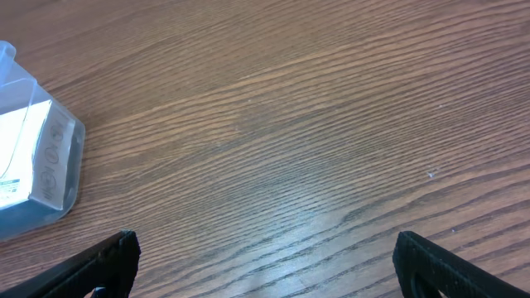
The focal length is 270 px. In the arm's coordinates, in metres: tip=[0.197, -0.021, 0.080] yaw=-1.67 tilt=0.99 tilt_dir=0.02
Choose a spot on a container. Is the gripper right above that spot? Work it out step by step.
Container: pixel (41, 129)
Going straight down, the gripper lands at: (289, 276)
Error right in the picture ≈ -0.205 m
Error up in the picture ≈ 0.113 m
Picture right, in the arm's axes = (cos(yaw), sin(yaw)) = (cos(-1.67), sin(-1.67)) = (-0.099, -0.995)
Picture up, in the arm's axes = (-sin(yaw), cos(yaw)) = (0.995, -0.099)
Move = error right * picture right + error up * picture up = -0.205 * (-0.099, -0.995) + 0.113 * (0.995, -0.099) = (0.133, 0.193) m
Target = tip + move = (0.197, -0.021) + (0.133, 0.193) = (0.330, 0.172) m
Length of the move = sqrt(0.133^2 + 0.193^2) = 0.234 m
Lined up (within 0.02 m)? 0.234 >= 0.02, so no
